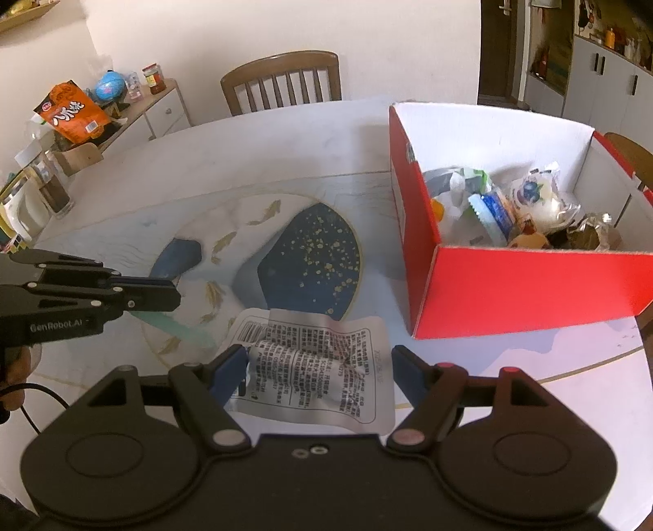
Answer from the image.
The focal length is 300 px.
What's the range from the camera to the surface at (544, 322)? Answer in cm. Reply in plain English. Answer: I'd say 19.1 centimetres.
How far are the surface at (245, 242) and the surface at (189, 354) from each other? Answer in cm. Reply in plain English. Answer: It's about 13.7 centimetres.
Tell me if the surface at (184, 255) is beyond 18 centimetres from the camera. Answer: yes
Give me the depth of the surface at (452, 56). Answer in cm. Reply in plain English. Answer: The surface at (452, 56) sits about 86.7 centimetres away.
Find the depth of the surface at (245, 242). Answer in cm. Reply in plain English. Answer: Around 32.6 centimetres.
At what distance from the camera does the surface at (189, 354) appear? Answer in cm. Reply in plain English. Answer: Somewhere near 25.0 centimetres.
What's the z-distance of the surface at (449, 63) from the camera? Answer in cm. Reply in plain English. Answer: Around 89.5 centimetres.
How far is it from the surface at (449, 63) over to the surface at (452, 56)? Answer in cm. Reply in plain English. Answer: Approximately 3.4 centimetres.
